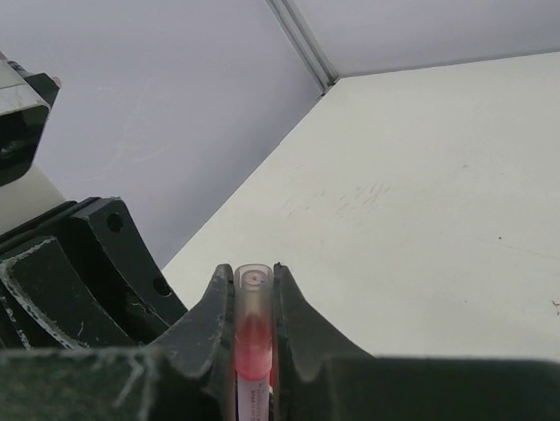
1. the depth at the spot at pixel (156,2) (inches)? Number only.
25.7
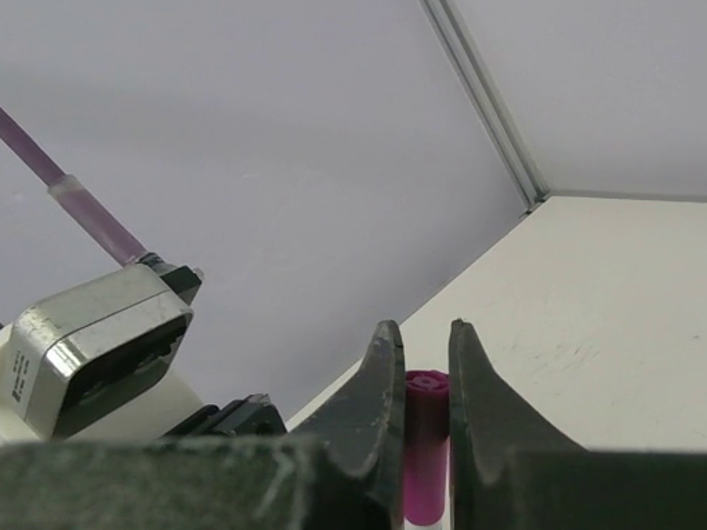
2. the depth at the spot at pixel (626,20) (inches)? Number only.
21.5
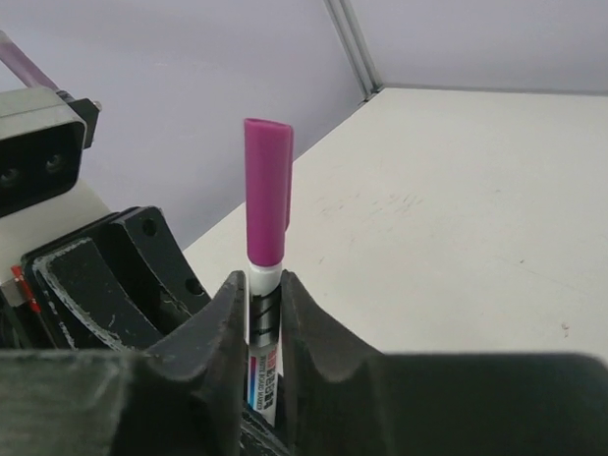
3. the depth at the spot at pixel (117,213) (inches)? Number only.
7.2
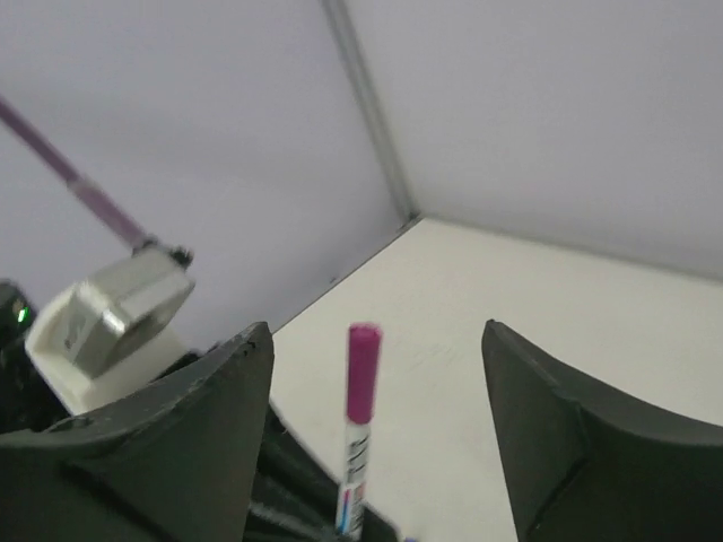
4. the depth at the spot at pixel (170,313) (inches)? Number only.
8.1
